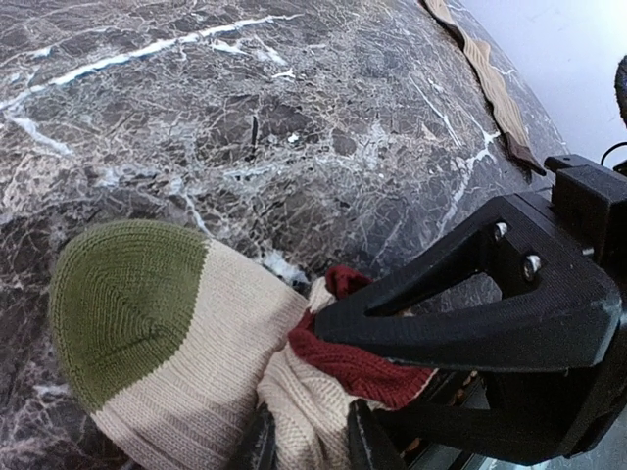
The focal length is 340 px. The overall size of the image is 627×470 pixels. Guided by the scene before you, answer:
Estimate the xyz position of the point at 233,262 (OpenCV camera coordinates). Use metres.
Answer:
(-0.025, 0.009, 0.115)

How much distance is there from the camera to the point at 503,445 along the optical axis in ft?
0.24

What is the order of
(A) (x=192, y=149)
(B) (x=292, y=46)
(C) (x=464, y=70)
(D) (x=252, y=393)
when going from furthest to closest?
(C) (x=464, y=70), (B) (x=292, y=46), (A) (x=192, y=149), (D) (x=252, y=393)

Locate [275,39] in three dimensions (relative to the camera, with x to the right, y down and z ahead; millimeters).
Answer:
(-18, -120, 180)

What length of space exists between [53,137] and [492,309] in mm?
153

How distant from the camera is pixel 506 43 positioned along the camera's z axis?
0.56m

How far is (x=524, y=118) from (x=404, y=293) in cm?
44.2

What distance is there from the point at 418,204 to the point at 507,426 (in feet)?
0.42

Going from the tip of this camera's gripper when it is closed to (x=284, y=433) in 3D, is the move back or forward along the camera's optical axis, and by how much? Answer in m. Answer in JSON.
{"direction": "back", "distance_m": 0.017}

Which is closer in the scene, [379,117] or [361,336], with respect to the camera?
[361,336]

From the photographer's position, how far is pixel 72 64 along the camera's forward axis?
11.2 cm

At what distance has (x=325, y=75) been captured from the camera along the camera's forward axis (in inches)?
7.35

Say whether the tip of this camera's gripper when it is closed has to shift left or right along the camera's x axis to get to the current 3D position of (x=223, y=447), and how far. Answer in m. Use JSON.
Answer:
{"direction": "left", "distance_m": 0.028}

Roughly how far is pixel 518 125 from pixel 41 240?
0.44m

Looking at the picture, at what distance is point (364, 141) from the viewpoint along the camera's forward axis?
0.18 m

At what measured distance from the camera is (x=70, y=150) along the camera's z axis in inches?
4.00

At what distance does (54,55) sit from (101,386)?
142 mm

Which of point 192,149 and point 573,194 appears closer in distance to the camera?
point 573,194

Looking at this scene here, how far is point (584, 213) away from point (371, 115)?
14.2cm

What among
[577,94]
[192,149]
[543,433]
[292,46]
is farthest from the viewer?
[577,94]

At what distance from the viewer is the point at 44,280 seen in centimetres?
8.4

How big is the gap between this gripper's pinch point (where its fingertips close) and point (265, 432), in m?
0.02

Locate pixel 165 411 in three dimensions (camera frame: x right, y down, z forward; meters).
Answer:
(-0.042, 0.053, 0.086)

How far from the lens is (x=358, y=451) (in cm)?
6.7

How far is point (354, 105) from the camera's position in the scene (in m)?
0.19

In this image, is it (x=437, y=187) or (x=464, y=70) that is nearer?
(x=437, y=187)

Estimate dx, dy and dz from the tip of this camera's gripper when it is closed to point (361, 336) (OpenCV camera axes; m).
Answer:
(0.012, -0.028, -0.007)
